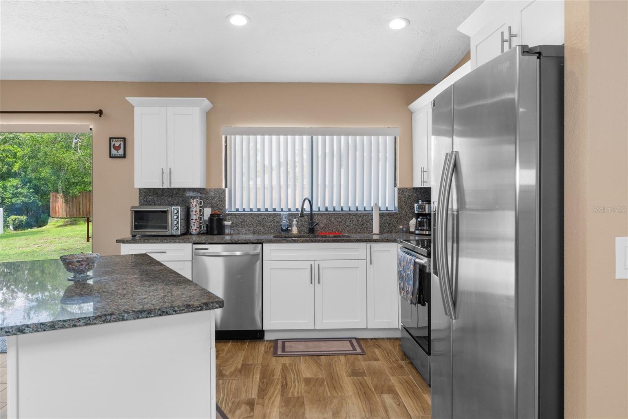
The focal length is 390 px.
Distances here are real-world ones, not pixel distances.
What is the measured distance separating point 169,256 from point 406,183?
2556mm

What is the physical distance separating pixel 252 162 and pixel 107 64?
1655 millimetres

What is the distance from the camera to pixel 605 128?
1.15m

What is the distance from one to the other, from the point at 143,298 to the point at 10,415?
472 millimetres

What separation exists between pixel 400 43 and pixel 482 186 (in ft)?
7.66

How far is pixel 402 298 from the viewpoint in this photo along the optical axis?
129 inches

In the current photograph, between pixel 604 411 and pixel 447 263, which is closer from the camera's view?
pixel 604 411

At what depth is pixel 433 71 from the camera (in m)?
3.96

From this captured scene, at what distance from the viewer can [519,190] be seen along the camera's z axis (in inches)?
48.1

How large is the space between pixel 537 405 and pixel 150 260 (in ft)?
6.63

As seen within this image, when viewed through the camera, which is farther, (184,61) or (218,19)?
(184,61)

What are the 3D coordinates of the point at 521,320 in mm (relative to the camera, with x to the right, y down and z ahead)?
(653, 350, 1229)

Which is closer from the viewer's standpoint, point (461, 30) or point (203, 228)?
point (461, 30)

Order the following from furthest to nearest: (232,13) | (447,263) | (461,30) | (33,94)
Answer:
(33,94), (232,13), (461,30), (447,263)

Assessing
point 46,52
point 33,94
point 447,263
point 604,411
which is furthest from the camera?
point 33,94

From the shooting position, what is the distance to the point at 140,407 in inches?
51.1

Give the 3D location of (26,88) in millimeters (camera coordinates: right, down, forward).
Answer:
(-3021, -1268, 4102)

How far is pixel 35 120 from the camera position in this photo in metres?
4.11

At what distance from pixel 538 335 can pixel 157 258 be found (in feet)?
10.6

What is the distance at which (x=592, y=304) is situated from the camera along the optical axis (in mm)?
1146

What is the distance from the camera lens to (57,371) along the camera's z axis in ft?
3.92

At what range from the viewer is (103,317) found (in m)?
1.20

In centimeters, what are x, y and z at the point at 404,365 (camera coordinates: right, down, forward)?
(71, 122, 307)
